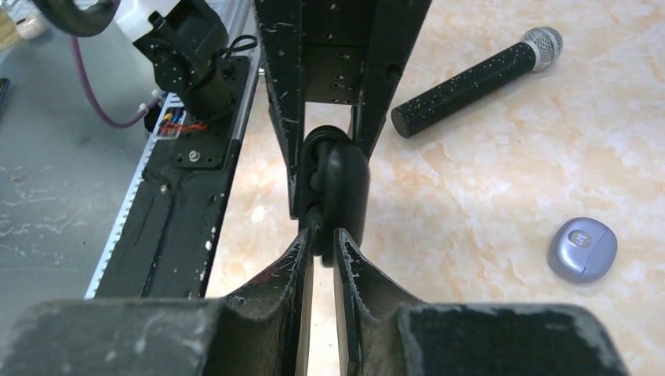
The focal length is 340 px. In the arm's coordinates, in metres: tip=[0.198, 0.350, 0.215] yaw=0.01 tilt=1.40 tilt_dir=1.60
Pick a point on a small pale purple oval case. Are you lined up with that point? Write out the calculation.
Small pale purple oval case: pixel (582, 248)
Going straight down, the gripper lands at: (344, 317)
Error right in the image ≈ 0.215 m
Error up in the image ≈ 0.049 m
Image right, in the arm's axes = (cos(yaw), sin(yaw)) = (cos(0.01), sin(0.01)) = (1.000, 0.010)
Image up, in the arm's axes = (-sin(yaw), cos(yaw)) = (-0.010, 1.000)
Move = error right × image right + error up × image up = 0.215 × (1.000, 0.010) + 0.049 × (-0.010, 1.000) = (0.215, 0.051) m
Target = tip + move = (0.198, 0.350) + (0.215, 0.051) = (0.413, 0.401) m
Distance to move = √(0.215² + 0.051²) = 0.221 m
Lined up (within 0.02 m)? 0.221 ≥ 0.02, so no
